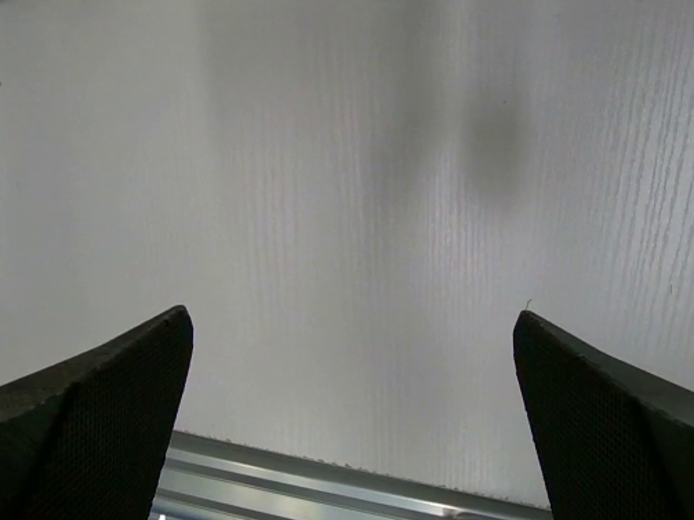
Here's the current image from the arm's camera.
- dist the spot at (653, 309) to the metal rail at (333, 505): 230 mm.
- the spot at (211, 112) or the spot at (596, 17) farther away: The spot at (211, 112).
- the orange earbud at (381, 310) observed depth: No orange earbud visible.
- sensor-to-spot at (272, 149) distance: 283 mm.
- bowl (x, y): Not found.
